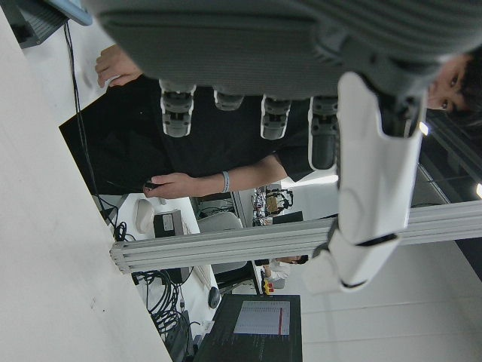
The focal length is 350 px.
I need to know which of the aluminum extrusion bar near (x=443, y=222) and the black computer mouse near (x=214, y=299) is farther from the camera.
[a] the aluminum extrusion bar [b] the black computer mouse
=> b
